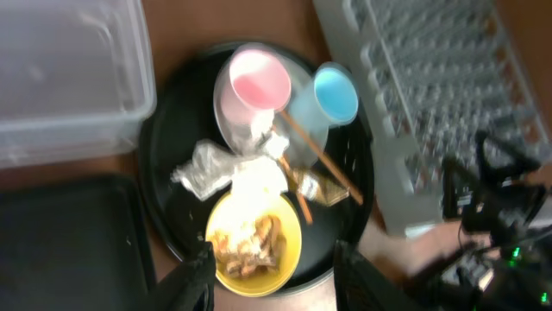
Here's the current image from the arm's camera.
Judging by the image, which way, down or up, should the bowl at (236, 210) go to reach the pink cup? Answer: up
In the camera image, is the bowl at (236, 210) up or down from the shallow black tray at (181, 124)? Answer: down
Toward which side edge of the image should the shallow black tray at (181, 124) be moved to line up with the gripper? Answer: right
